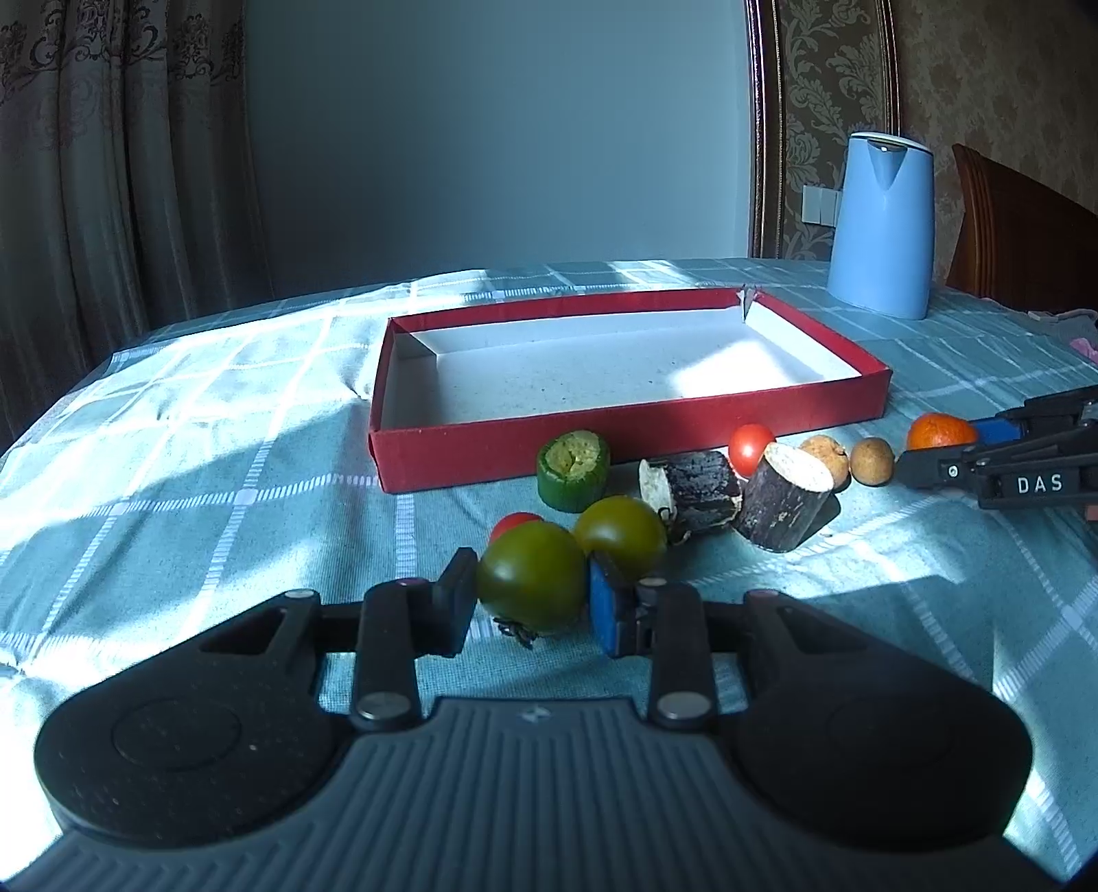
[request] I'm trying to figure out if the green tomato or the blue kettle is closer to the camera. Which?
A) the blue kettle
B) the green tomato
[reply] B) the green tomato
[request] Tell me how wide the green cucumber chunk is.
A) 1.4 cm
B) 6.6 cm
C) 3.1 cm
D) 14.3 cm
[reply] C) 3.1 cm
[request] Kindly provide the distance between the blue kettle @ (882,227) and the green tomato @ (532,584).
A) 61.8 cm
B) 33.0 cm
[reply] A) 61.8 cm
